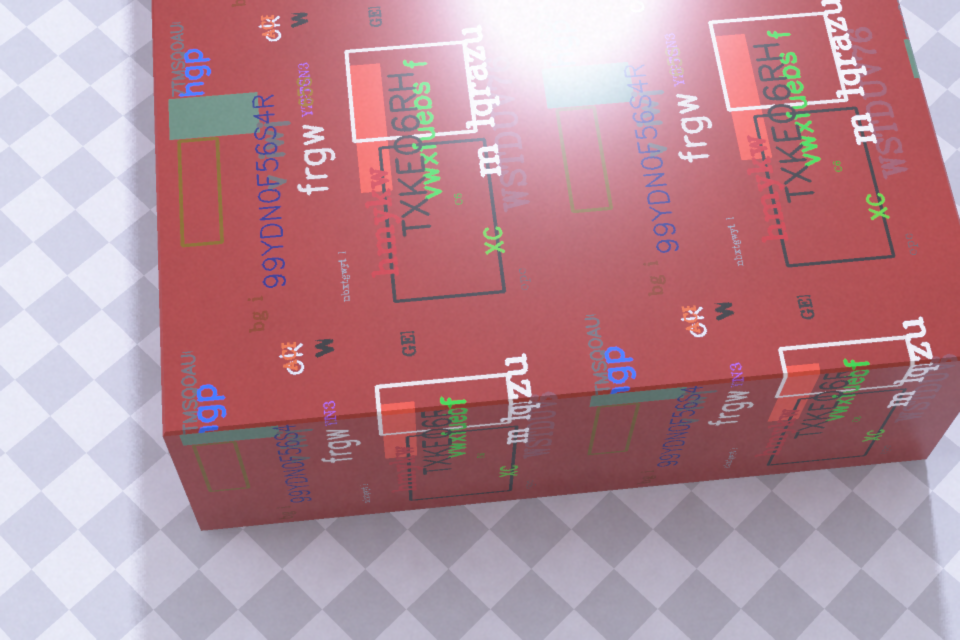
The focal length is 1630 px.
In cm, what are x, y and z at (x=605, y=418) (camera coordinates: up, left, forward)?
(-2.4, -3.0, 39.2)

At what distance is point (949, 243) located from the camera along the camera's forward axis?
39.8cm

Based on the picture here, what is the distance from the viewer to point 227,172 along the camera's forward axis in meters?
0.40

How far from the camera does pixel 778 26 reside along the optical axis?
427mm

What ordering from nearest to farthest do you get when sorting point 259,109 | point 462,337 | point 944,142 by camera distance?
point 462,337 → point 259,109 → point 944,142

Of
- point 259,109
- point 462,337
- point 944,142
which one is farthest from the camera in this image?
point 944,142

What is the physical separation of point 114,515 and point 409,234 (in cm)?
11.4

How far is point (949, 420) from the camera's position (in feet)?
1.38

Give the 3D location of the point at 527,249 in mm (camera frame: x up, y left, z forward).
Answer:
(17, -12, 395)

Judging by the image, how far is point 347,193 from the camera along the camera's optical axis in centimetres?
40.1

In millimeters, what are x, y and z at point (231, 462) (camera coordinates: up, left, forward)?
(-34, 60, 391)

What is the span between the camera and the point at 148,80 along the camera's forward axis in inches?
19.50

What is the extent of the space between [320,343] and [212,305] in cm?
2.8

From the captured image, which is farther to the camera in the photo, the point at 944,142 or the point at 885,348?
the point at 944,142

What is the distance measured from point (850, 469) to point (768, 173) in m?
0.09

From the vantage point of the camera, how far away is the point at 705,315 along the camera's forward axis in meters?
0.39

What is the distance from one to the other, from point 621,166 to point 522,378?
64 millimetres

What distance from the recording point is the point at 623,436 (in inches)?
15.90

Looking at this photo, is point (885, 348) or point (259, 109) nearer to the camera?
point (885, 348)

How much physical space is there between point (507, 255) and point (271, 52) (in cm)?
8.5

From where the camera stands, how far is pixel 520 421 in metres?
0.39

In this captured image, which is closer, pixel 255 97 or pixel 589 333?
pixel 589 333

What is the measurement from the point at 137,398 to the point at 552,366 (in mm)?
130
